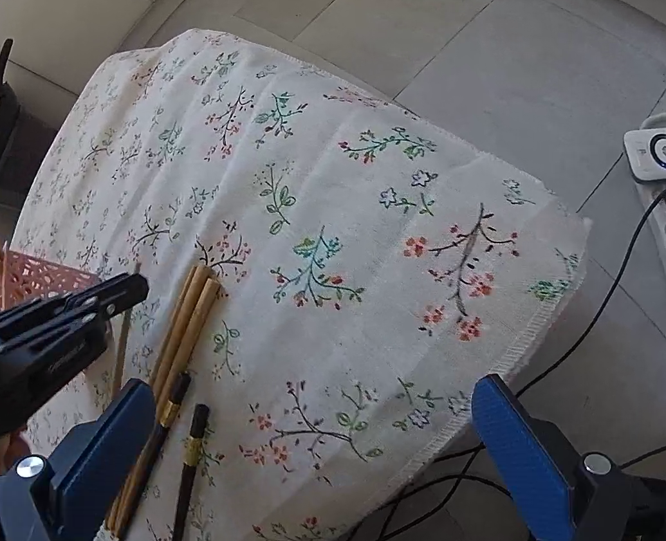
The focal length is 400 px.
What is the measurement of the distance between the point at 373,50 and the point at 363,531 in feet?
2.278

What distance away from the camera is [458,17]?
509 millimetres

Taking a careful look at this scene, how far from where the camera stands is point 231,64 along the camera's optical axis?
0.975 feet

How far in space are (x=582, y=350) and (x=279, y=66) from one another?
1.273 ft

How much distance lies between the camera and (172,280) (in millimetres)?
265

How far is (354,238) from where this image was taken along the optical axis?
0.198 m

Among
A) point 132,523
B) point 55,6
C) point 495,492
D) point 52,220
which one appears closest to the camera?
point 132,523

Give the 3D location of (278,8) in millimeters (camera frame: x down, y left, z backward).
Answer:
(-588, 116, -745)

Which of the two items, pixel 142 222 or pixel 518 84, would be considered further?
pixel 518 84

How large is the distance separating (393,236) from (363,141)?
0.059 meters

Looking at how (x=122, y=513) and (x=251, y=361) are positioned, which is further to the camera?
(x=122, y=513)

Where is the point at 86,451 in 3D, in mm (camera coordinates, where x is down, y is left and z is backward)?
(41, 56, -71)

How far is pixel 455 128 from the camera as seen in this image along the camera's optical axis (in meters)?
0.475

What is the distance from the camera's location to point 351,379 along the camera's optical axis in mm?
181

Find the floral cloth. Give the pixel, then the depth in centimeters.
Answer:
(322, 208), 21.3 centimeters

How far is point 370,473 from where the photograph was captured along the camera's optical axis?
0.545ft

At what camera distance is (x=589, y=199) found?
1.224 ft

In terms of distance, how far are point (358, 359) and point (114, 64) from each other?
548mm
